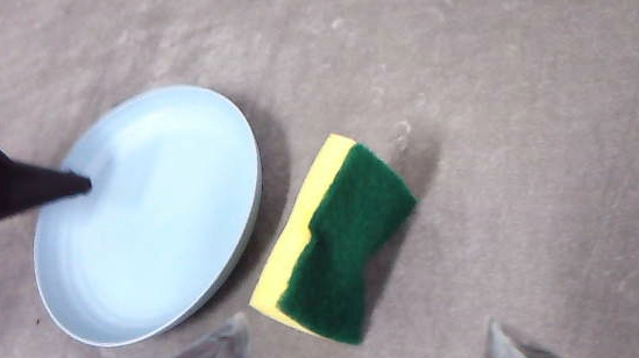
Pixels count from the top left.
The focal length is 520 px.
Operator: aligned with the sponge within 0.7 centimetres? Reply YES or NO.
Robot: NO
Operator: How far off are the gripper fingertips from the plate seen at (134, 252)?
Robot: Around 32 centimetres
Operator: Still short of the sponge after the jaws advance 8.1 centimetres straight ahead? Reply YES or NO.
Robot: YES
